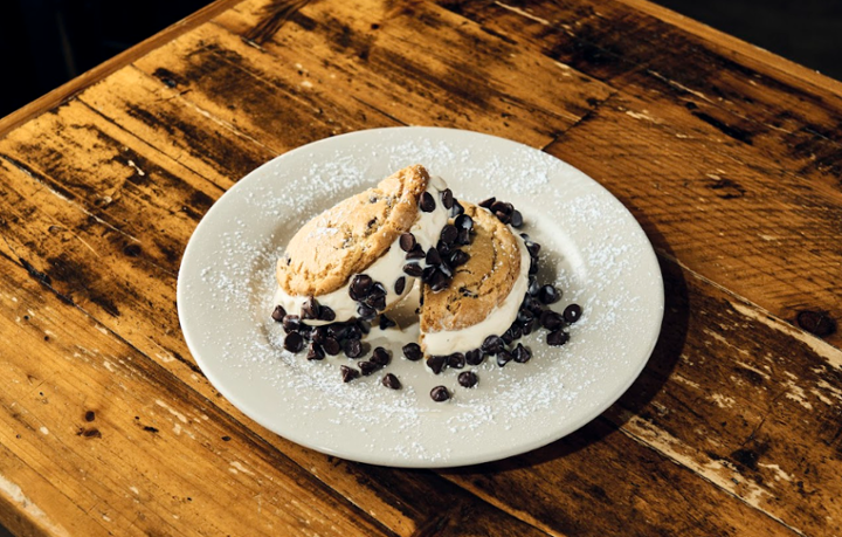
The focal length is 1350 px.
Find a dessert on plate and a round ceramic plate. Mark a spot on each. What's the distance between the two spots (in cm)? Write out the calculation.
Dessert on plate: pixel (409, 256), depth: about 69.9 cm
Round ceramic plate: pixel (409, 412), depth: about 67.6 cm
Offset across the image: about 7.8 cm
Depth offset = 69.9 - 67.6 = 2.3 cm
Total distance = sqrt(offset across the image^2 + depth offset^2) = sqrt(7.8^2 + 2.3^2) = 8.1 cm
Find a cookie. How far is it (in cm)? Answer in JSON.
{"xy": [477, 289], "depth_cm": 70.5}
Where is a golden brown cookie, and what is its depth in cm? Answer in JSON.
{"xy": [351, 235], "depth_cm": 70.6}
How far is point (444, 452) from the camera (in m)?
0.652
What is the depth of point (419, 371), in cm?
71.0
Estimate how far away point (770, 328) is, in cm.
75.4
